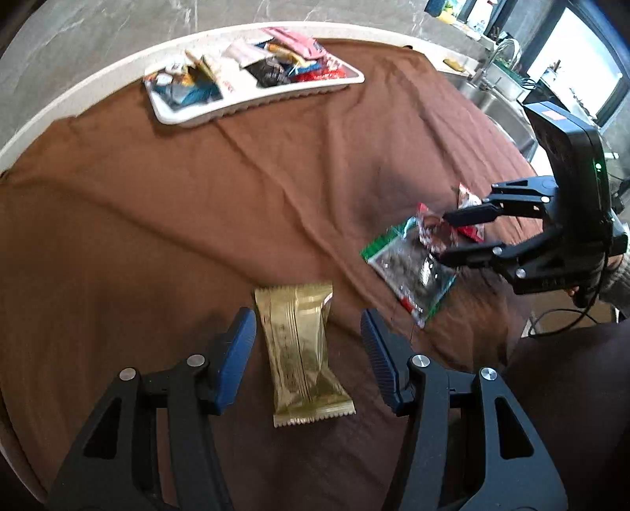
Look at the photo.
Input: Say how far the spot at (198, 245) is from the spot at (266, 210). Use inches. No need to be exact.
Output: 3 in or so.
Input: Please determine how far apart the spot at (375, 114) and the spot at (372, 189) are. Use inches. No need to be exact.
Output: Estimated: 6 in.
Input: As seen in the photo, which lies farther from the camera: the spot at (198, 245) or the spot at (259, 444)?
Output: That would be the spot at (198, 245).
Input: Which has the larger depth value, the spot at (364, 410) or the spot at (266, 210)?
Output: The spot at (266, 210) is the farther one.
